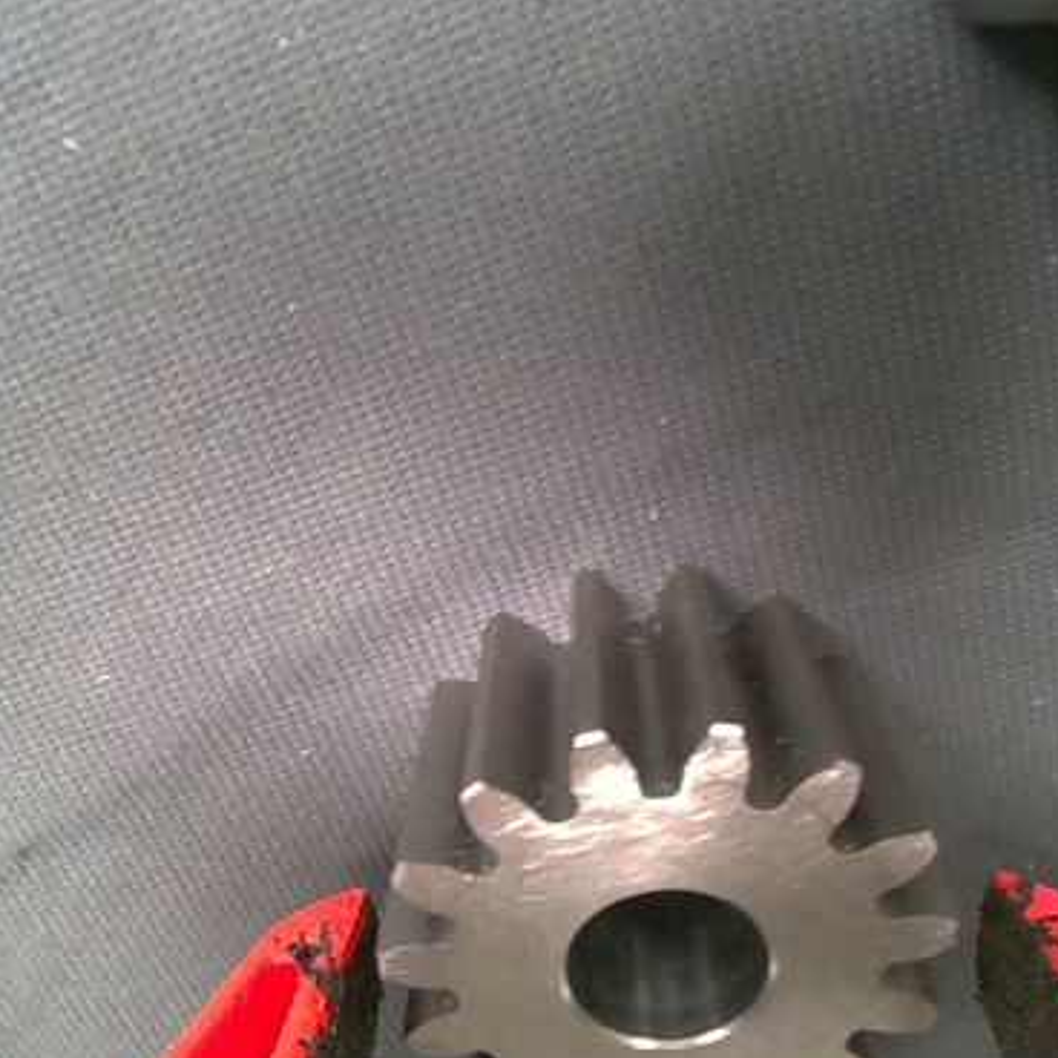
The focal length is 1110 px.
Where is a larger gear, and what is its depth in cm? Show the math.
Pixel: (642, 878)
Endpoints: (406, 819), (882, 899)
Size in the image = √((882 − 406)² + (899 − 819)²) = 483 px
Real size ≈ 3.4 cm
Distance = focal length × real size ÷ size in the image = 1110 × 3.4 ÷ 483 = 7.8 cm
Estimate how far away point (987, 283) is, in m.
0.08
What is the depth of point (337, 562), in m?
0.09
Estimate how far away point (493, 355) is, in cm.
8.2
